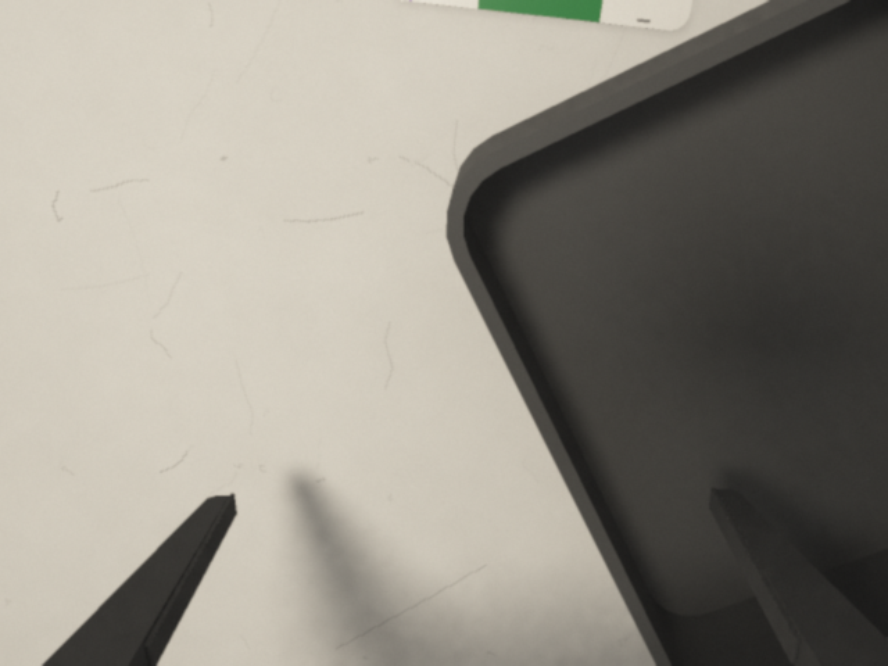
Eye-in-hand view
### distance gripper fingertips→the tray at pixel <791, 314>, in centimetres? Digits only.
7.2

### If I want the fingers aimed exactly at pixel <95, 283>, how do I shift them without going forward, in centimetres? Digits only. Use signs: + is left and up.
7.6, 3.3

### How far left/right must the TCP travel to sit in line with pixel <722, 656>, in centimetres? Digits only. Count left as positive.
-5.3

